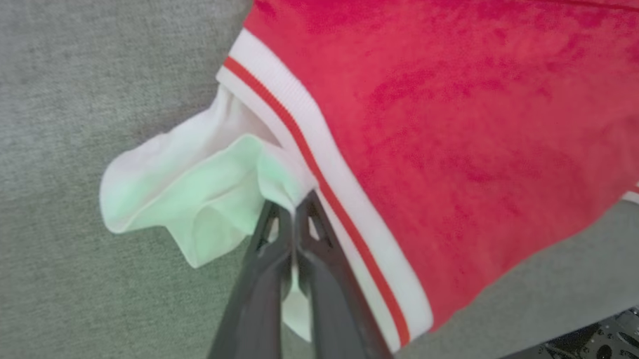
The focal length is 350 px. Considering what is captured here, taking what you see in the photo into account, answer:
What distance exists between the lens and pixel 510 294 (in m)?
0.18

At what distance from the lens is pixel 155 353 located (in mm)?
142

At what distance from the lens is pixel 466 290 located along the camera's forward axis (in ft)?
0.46

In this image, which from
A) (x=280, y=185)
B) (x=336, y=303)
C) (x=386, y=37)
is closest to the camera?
(x=336, y=303)

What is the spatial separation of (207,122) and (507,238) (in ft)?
0.41

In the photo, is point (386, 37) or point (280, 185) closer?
point (280, 185)

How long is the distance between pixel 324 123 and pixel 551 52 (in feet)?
0.35

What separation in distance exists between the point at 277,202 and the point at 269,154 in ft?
0.05

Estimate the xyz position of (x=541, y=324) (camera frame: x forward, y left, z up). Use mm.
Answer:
(204, -122, -80)

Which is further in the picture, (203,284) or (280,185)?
(203,284)

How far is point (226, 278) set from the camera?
14.2 centimetres

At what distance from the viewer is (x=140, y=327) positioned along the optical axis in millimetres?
138

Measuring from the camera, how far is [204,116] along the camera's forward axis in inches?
4.51

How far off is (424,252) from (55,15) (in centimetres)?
16.1

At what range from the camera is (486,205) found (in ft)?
0.47

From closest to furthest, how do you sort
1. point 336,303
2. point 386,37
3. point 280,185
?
point 336,303
point 280,185
point 386,37

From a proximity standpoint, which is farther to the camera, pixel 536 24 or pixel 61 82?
pixel 536 24

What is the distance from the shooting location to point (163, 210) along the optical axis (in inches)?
4.51

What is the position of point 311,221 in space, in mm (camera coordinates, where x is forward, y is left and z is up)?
(96, 2, -11)

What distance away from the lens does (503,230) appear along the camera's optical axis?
0.15m

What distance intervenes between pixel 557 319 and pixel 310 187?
182 millimetres

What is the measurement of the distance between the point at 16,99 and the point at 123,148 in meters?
0.04

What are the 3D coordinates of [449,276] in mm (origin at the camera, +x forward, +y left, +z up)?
(137, -48, -36)
